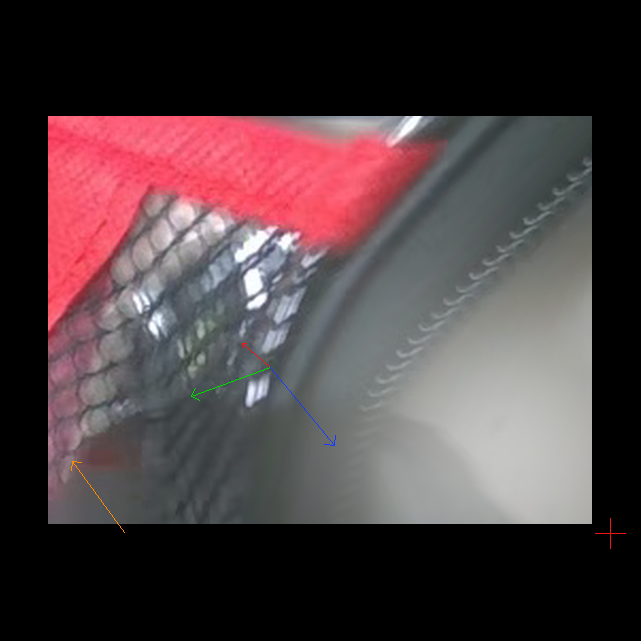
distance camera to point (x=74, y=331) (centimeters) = 10.4
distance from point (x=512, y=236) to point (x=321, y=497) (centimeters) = 3.2
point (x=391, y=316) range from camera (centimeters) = 8.3
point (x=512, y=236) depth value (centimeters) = 8.4
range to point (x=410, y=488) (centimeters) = 8.0
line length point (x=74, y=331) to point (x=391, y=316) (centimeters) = 4.3
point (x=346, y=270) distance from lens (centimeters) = 8.2
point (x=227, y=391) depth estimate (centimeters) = 9.0
